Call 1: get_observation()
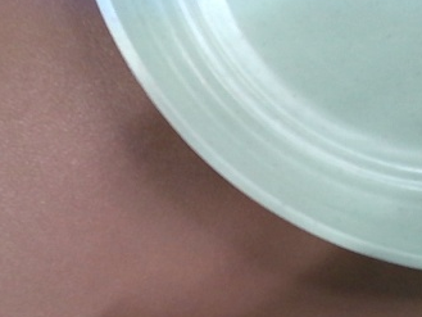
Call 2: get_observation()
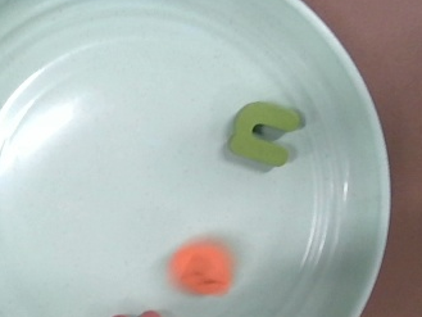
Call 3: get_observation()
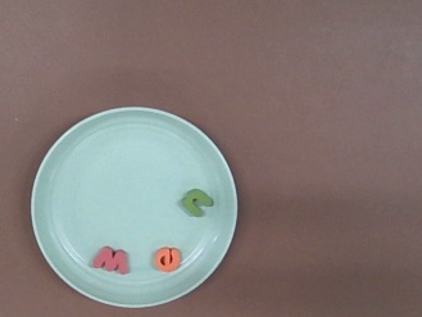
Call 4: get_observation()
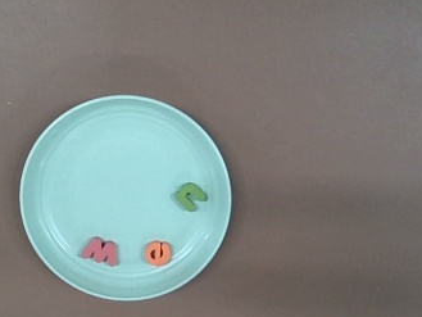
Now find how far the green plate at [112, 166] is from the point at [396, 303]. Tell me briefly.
0.330 m or so.
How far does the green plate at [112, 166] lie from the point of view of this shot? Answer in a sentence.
Its depth is about 0.472 m.
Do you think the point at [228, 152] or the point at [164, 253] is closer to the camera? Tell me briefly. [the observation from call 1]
Closer: the point at [228, 152]
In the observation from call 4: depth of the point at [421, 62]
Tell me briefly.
0.492 m.
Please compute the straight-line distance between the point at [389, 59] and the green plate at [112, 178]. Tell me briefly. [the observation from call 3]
Close to 0.296 m.
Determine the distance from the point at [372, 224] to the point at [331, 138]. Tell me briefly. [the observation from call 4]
Best guess: 0.099 m.
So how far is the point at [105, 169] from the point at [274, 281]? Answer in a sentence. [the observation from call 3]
My estimate is 0.213 m.
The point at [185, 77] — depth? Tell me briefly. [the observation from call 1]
0.123 m or so.
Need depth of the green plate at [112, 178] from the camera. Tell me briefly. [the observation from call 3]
Roughly 0.484 m from the viewpoint.
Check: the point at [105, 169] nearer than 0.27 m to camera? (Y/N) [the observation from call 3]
N
